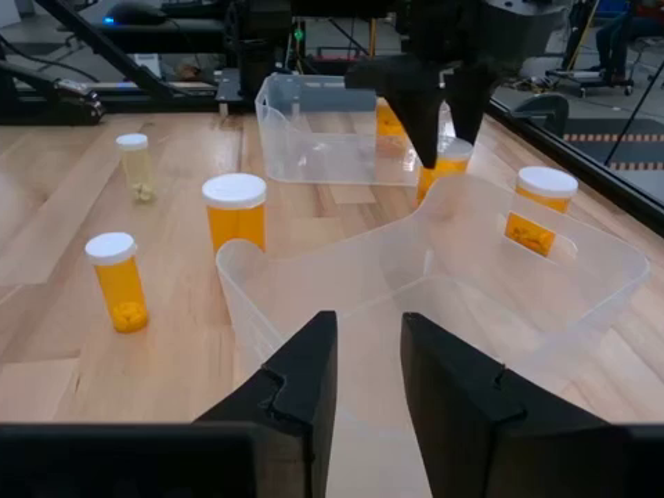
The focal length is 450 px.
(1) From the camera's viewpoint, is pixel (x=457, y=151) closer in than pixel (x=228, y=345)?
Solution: no
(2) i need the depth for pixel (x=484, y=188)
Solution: around 33.2 cm
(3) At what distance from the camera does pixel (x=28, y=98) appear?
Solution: around 59.4 cm
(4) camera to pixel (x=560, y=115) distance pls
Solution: around 67.6 cm
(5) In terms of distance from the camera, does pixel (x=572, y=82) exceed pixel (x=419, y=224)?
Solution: yes
